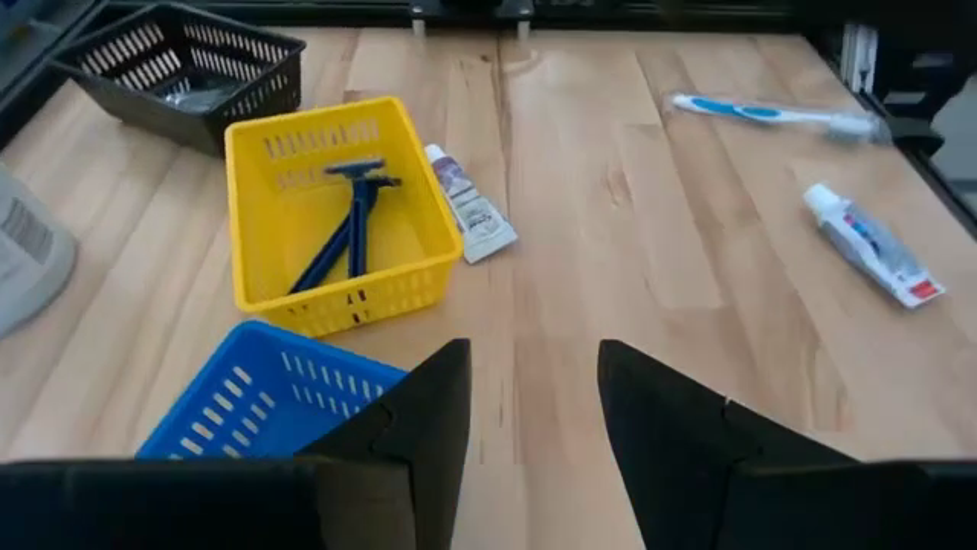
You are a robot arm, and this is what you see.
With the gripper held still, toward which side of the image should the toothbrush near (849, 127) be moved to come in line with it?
left

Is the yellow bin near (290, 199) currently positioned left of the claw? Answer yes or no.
yes

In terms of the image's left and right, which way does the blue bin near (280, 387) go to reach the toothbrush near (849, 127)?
right

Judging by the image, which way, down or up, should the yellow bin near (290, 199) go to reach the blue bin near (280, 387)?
down

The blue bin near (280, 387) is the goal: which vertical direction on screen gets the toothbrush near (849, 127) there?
down

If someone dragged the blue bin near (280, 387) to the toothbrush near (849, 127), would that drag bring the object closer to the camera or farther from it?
farther

